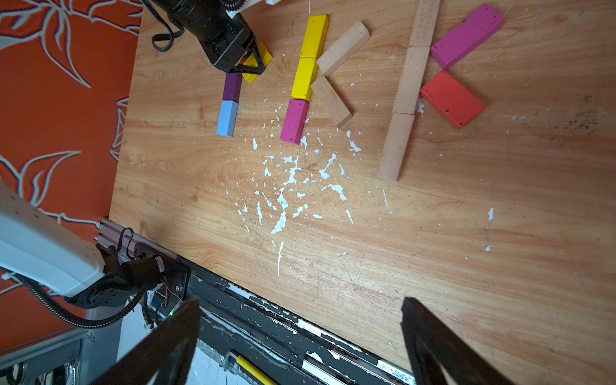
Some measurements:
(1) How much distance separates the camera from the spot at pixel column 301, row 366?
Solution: 308 mm
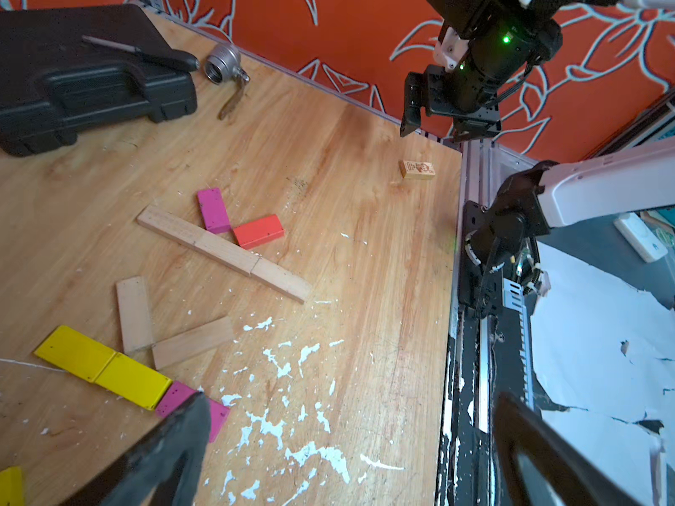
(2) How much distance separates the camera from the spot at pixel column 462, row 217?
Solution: 509 mm
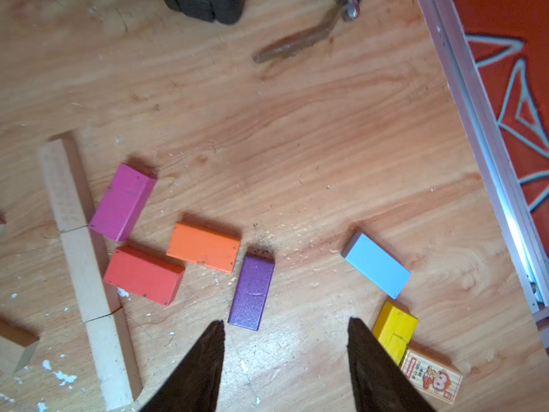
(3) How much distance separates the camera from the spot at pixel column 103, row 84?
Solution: 230 mm
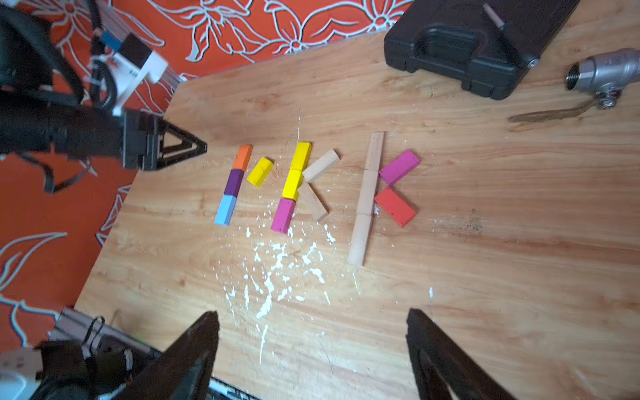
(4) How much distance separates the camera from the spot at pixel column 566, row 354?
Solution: 242 mm
